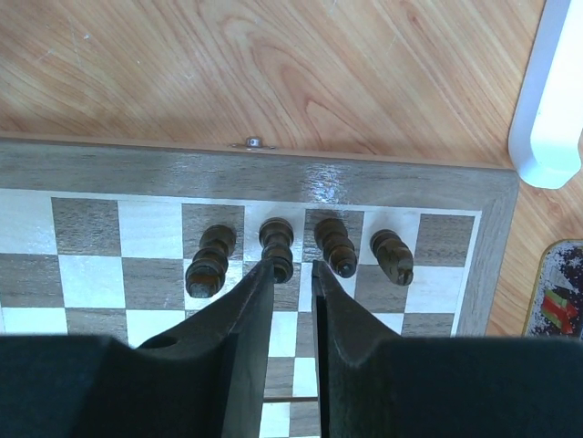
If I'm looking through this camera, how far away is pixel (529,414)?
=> 0.03 meters
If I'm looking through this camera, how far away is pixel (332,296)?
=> 0.10 meters
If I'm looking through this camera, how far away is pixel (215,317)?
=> 0.09 meters
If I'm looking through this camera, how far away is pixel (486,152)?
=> 0.22 meters
